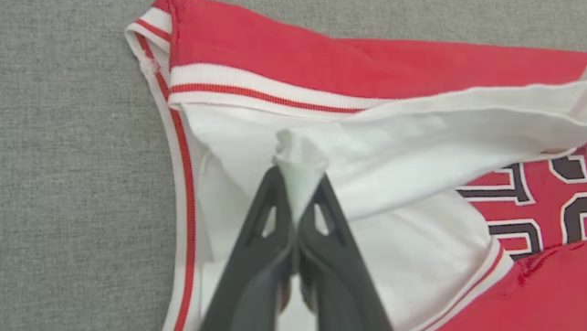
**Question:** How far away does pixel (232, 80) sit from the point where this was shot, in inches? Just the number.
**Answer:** 7.4

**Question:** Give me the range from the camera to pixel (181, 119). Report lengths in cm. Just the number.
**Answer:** 19.5

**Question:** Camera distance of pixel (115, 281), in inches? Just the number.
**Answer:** 7.0

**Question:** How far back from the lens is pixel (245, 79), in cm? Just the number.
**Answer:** 19.0

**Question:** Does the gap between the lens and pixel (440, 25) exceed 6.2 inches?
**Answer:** yes

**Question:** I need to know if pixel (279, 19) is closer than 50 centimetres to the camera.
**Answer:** yes

